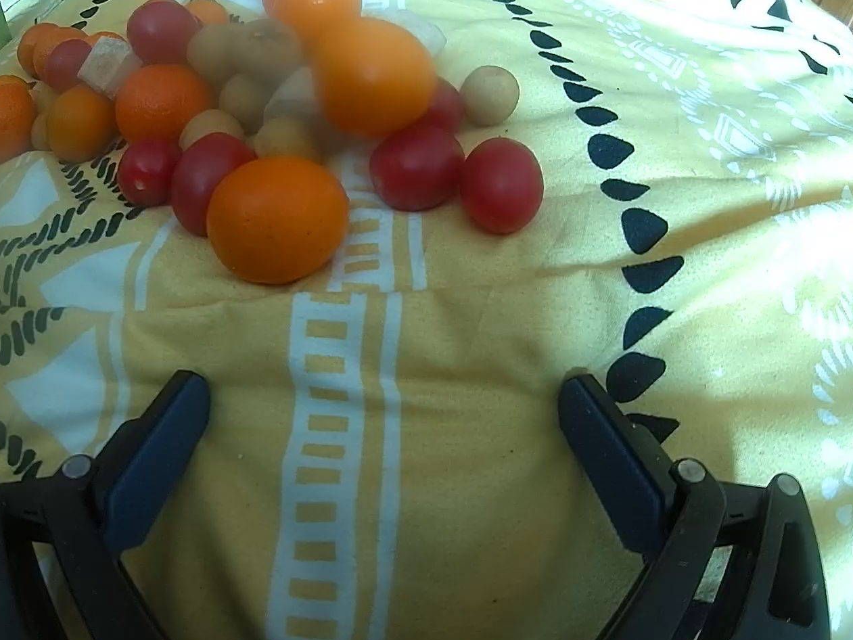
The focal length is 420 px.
In the camera's view, which way would the smooth red tomato located at (502, 186) need to slide to line up with the orange located at (280, 214): right or left?
Answer:
Left
If the arm is centered on the orange located at (280, 214) and needs to be centered on the smooth red tomato located at (502, 186), does it move right or left in the camera view?
Answer:
Right
